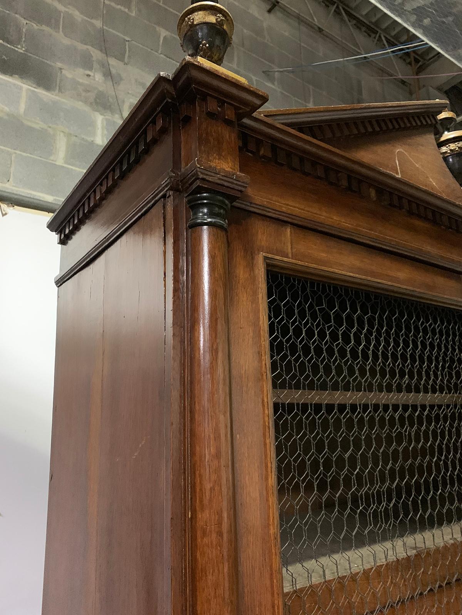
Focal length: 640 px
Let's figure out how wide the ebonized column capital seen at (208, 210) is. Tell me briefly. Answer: I'd estimate 2.8 in.
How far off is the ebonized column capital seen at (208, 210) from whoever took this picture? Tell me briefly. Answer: Around 43.6 in.
